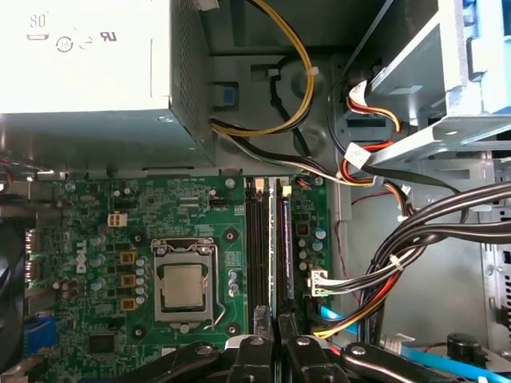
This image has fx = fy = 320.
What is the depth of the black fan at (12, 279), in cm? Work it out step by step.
Physical span ≈ 8.4 cm
Endpoints: (12, 227), (12, 365)
Span in the image = 365 - 227 = 138 px
Distance = focal length × physical span / span in the image = 320 × 8.4 / 138 = 19.5 cm
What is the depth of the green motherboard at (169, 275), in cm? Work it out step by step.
Physical span ≈ 17.0 cm
Endpoints: (33, 284), (245, 271)
Span in the image = √((245 - 33)² + (284 - 271)²) = 212 px
Distance = focal length × physical span / span in the image = 320 × 17.0 / 212 = 25.7 cm
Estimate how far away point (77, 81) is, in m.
0.121
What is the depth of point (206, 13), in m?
0.222
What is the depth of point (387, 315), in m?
0.277
